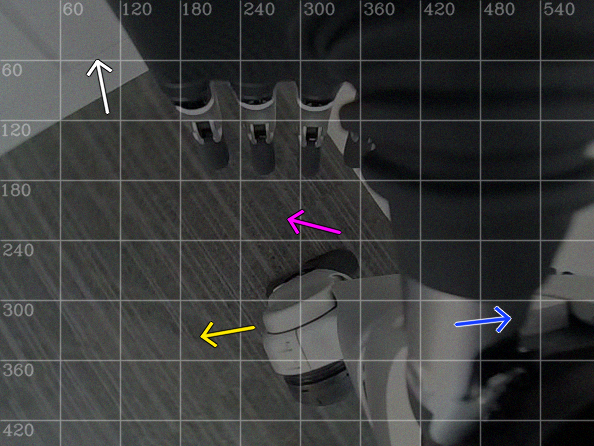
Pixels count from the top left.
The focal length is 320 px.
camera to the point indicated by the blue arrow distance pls 3.2 in
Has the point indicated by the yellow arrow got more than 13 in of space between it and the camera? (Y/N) Y
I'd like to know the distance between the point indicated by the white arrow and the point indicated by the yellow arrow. 21.3 in
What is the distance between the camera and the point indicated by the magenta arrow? 25.5 in
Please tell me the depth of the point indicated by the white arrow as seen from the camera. 23.5 in
